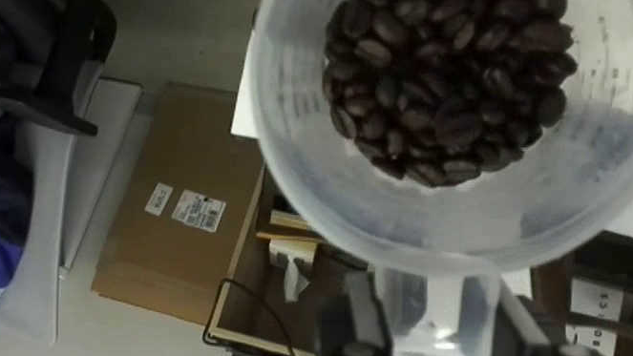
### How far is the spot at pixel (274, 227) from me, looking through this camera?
Around 1576mm.

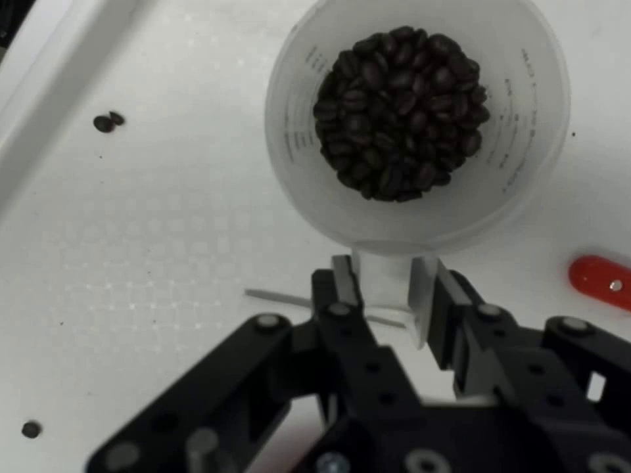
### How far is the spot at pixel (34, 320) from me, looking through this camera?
Around 258mm.

